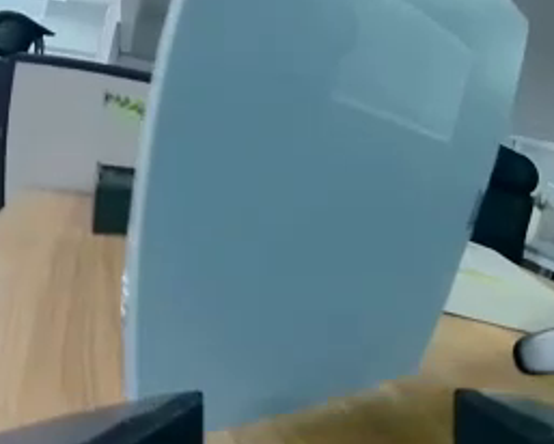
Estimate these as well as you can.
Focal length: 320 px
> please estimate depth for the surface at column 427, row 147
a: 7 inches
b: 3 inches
a
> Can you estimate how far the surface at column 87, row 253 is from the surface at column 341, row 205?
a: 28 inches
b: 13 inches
b
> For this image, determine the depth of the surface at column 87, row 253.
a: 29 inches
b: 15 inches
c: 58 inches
b
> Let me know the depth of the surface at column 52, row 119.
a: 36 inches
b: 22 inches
b
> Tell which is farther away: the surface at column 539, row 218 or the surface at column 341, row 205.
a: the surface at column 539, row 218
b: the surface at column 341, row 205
a
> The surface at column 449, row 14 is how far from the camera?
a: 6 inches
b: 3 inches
a
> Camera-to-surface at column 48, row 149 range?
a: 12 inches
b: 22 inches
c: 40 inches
b
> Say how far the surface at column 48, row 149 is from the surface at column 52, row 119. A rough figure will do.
2 inches
